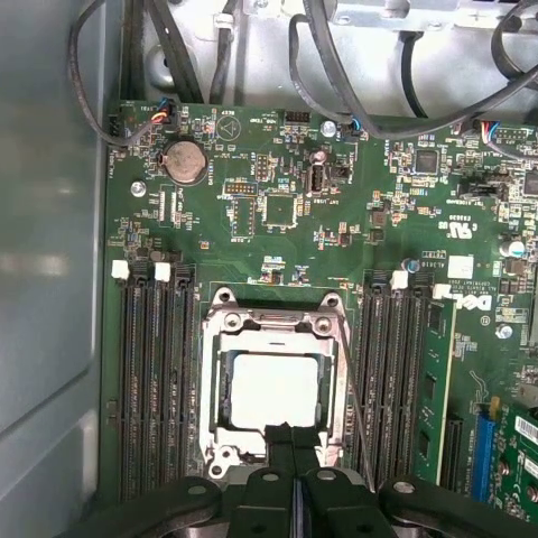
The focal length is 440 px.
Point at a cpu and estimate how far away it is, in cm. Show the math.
Position in the image: (272, 388)
Endpoints: (230, 391), (317, 394)
Size in the image = sqrt((317 - 230)**2 + (394 - 391)**2) = 87 px
Real size ~ 4.6 cm
Depth = focal length * real size / size in the image = 440 * 4.6 / 87 = 23.3 cm
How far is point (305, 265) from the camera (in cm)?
23.5
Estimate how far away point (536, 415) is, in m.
0.20
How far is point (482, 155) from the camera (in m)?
0.23
